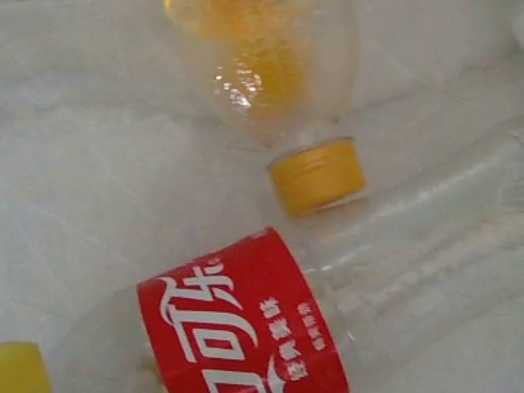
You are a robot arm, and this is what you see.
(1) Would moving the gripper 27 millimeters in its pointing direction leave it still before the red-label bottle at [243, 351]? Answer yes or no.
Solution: Yes
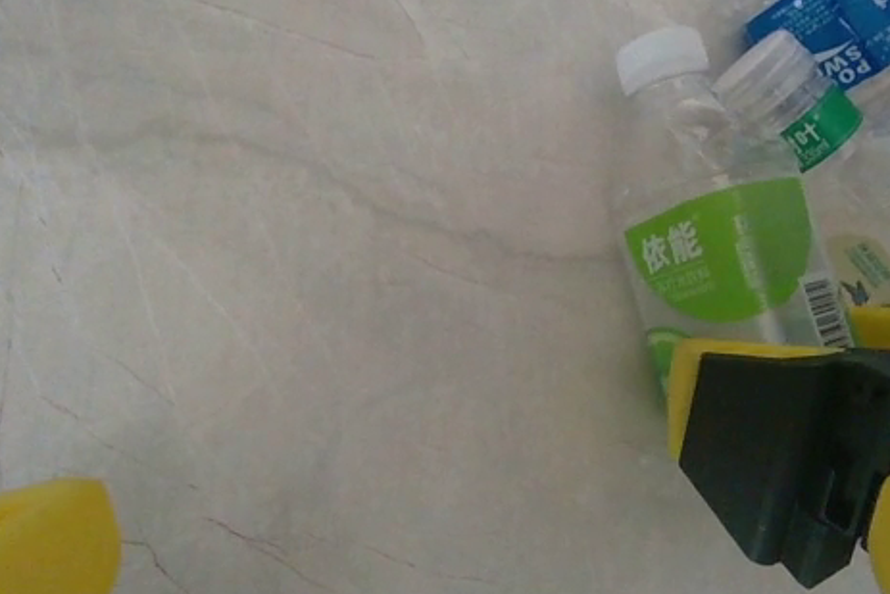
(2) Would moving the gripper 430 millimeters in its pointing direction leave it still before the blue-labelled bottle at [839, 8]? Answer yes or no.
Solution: No
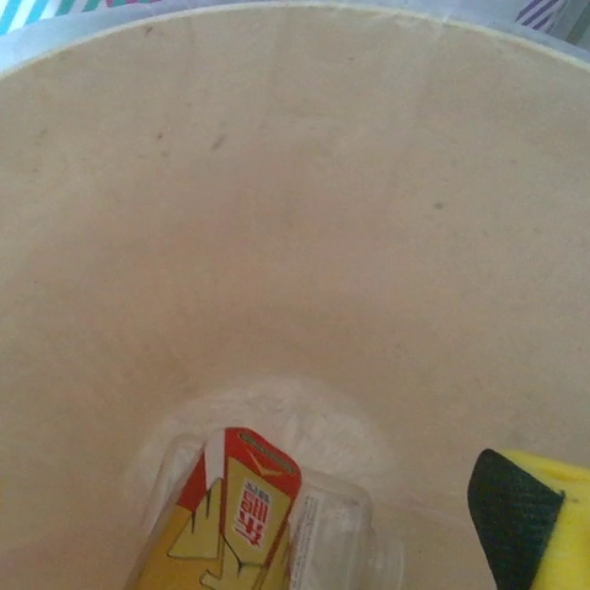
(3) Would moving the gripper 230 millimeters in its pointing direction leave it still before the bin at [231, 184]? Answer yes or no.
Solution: No
